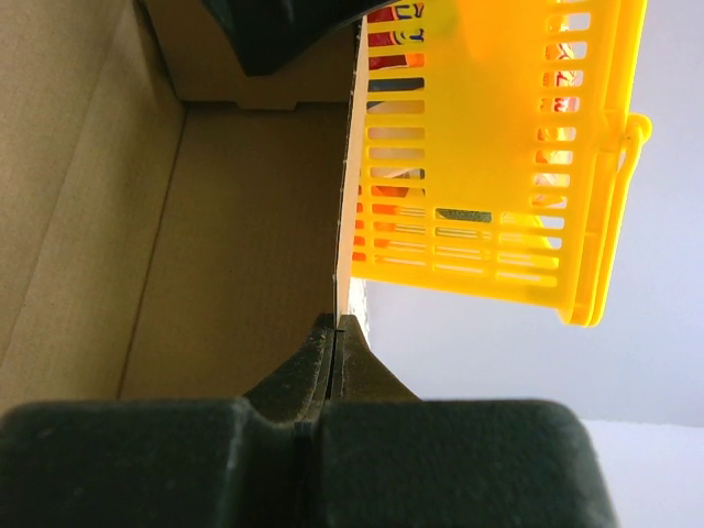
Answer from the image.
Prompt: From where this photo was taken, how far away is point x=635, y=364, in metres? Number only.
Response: 0.658

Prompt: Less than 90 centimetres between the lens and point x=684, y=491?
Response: Yes.

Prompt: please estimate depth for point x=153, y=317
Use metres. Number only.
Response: 0.188

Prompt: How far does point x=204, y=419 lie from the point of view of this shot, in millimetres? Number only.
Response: 33

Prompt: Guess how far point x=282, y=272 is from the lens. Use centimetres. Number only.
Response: 18.9

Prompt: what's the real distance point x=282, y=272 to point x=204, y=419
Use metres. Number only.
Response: 0.158

